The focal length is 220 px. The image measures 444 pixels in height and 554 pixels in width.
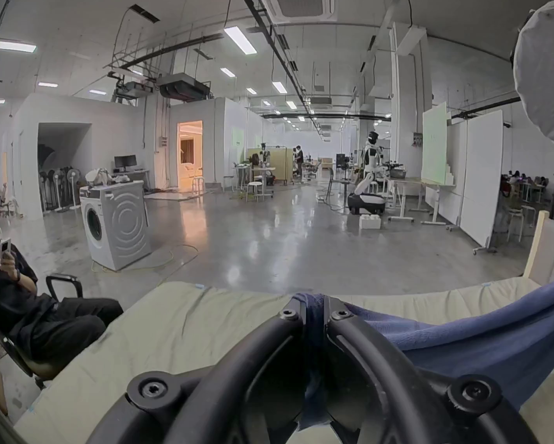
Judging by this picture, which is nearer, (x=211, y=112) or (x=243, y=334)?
(x=243, y=334)

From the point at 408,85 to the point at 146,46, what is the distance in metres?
7.70

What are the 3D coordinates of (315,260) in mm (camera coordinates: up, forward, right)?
(-410, 2280, 389)

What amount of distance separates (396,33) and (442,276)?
6.01 metres

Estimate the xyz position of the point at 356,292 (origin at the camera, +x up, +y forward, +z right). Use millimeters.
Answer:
(-581, 1660, 624)

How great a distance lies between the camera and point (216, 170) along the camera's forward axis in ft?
22.17

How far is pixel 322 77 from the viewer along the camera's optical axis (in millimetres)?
6578

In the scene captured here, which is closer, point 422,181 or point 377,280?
point 377,280

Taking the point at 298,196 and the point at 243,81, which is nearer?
the point at 298,196

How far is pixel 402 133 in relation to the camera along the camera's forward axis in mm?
4734

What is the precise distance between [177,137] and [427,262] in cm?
754.3

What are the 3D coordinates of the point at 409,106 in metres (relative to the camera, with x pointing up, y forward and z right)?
(2.988, 4.487, 3.332)

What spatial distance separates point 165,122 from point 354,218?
6.71 meters

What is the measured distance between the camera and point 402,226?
10.535 feet

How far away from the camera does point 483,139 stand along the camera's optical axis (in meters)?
1.84

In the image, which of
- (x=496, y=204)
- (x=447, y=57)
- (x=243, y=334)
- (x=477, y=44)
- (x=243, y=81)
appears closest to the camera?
(x=243, y=334)

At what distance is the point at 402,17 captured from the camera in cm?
327.1

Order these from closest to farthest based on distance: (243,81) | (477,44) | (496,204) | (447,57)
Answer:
(496,204), (477,44), (447,57), (243,81)

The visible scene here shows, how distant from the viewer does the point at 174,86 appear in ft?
17.32

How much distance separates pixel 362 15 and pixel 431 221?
525.5 cm

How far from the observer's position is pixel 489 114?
161.4 centimetres

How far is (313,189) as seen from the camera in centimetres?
642.1

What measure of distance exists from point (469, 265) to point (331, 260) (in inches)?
61.07
